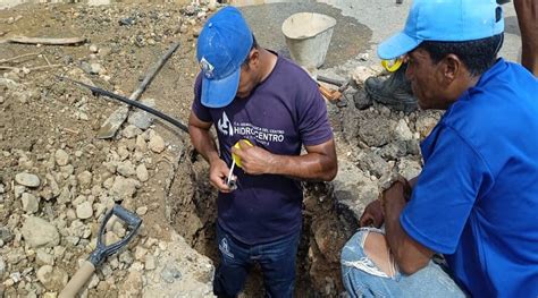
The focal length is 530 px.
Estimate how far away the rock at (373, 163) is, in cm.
434.4
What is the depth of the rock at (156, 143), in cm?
407.4
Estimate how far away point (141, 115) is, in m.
4.21
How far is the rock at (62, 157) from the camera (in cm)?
363.3
